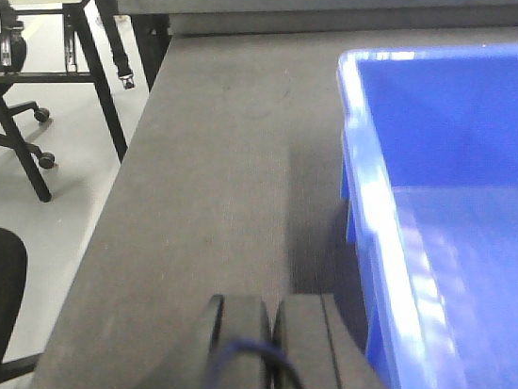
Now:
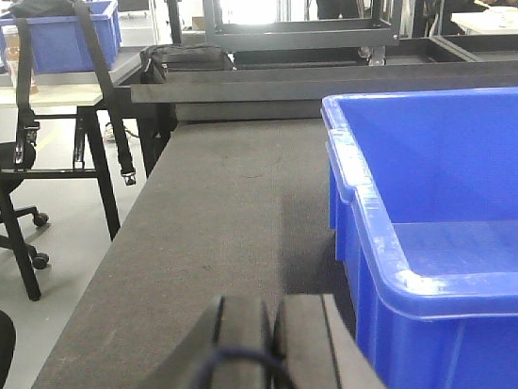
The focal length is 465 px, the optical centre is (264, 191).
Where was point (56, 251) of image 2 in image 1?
[61, 148]
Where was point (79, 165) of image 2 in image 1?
[72, 68]
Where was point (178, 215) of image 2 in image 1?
[176, 168]
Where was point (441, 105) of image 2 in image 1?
[481, 64]
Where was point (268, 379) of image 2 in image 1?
on the gripper
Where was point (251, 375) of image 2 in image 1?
on the gripper
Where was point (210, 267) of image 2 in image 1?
[211, 240]
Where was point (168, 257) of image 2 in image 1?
[166, 226]
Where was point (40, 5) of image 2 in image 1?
out of view
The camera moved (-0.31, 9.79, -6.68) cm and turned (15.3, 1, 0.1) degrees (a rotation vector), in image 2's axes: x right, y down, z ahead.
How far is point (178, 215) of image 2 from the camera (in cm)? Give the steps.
In image 1: (176, 168)
Lens distortion: small
With the camera's turn undone = (176, 168) rotated by (-15.3, -1, -0.1) degrees = (165, 294)
Shift in y = 294 - 215 = 79 px
Pixels from centre = 294 - 191 = 103 px
Depth = (focal length * move down - pixels from centre * move ahead) / shift = (465 * 9.79 - 103 * (-6.68)) / 79 = (4552.35 - (-688.04)) / 79 = 5240.39 / 79 = 66.3 cm
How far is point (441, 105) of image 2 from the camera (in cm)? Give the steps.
In image 1: (481, 64)
Lens distortion: small
With the camera's turn undone = (481, 64) rotated by (-15.3, -1, -0.1) degrees = (464, 191)
Shift in y = 191 - 105 = 86 px
Pixels from centre = 191 - 191 = 0 px
Depth = (focal length * move down - pixels from centre * move ahead) / shift = (465 * 9.79 - 0 * (-6.68)) / 86 = (4552.35 - 0) / 86 = 4552.35 / 86 = 52.9 cm
